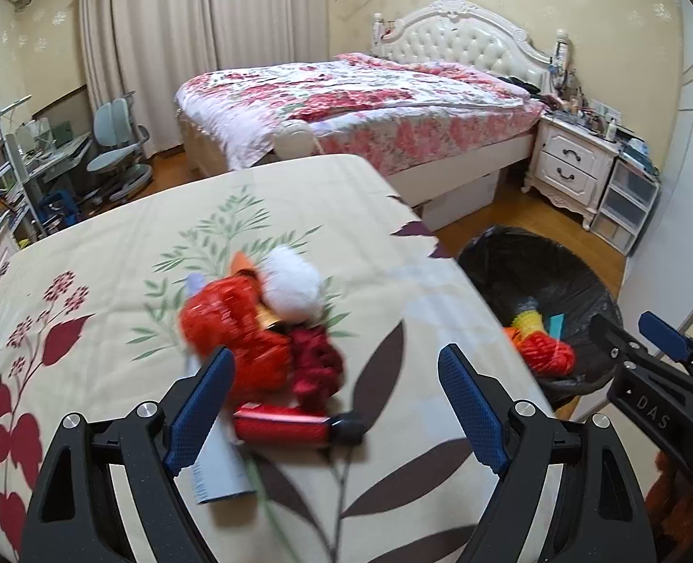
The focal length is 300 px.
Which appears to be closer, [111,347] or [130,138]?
[111,347]

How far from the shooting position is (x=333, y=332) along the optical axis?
0.672 ft

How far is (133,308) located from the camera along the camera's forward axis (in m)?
0.21

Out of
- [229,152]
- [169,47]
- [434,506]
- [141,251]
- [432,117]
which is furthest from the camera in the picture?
[169,47]

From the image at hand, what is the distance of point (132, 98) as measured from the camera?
166.8 centimetres

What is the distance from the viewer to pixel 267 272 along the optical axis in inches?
7.92

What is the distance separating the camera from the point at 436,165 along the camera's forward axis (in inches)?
38.20

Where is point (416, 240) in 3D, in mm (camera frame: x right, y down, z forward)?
(68, -40, 281)

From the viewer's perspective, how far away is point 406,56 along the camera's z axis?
207.8cm

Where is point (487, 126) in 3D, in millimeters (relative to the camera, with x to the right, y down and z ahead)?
(592, -638, 1016)

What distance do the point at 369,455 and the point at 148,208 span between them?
0.40 m

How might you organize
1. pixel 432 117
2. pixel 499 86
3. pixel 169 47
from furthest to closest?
pixel 169 47 → pixel 499 86 → pixel 432 117

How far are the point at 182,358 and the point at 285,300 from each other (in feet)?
0.29

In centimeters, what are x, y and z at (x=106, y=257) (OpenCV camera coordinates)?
(-28.7, -2.6, 26.9)

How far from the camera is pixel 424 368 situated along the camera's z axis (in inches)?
7.34

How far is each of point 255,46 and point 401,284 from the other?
3.03 m

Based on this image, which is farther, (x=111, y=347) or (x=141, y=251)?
(x=141, y=251)

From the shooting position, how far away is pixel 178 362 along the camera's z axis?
18.2 centimetres

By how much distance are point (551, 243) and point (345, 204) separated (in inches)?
12.95

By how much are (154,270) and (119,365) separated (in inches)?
4.32

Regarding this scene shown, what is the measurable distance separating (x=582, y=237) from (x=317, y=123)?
160.4 centimetres

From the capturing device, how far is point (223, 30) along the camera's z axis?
5.834 feet

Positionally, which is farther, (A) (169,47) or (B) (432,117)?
(A) (169,47)
